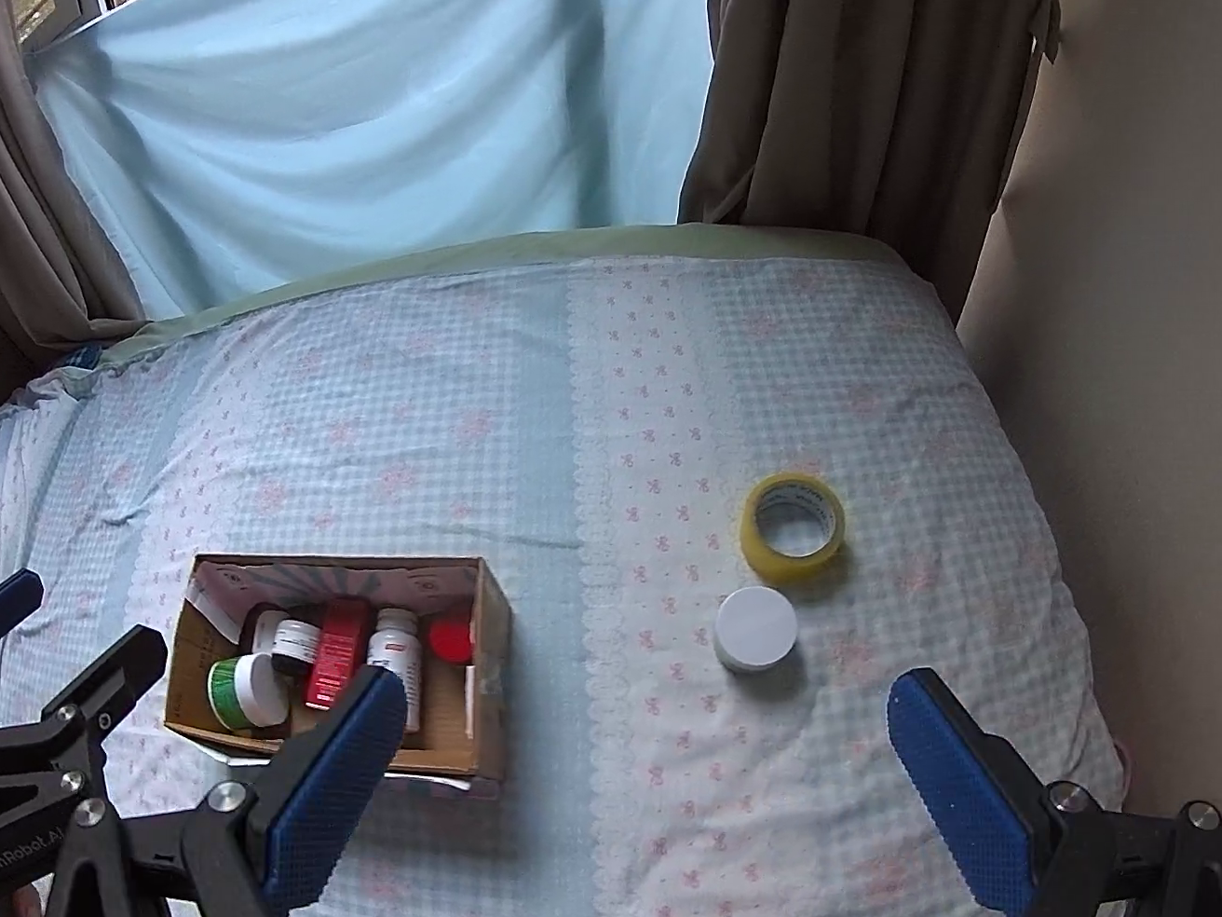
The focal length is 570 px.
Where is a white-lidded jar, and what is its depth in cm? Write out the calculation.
Position in the image: (757, 629)
Edges: (756, 585), (756, 673)
Span in the image = 673 − 585 = 88 px
Actual span ≈ 7.2 cm
Depth = focal length × actual span / span in the image = 570 × 7.2 / 88 = 46.6 cm
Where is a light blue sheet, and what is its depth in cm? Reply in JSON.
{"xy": [364, 107], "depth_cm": 69.6}
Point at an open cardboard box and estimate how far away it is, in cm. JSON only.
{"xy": [490, 620], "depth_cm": 42.6}
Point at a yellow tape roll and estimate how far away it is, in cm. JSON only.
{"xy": [794, 526], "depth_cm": 53.3}
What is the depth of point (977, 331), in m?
0.814
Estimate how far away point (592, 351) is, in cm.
64.5
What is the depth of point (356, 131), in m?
0.732
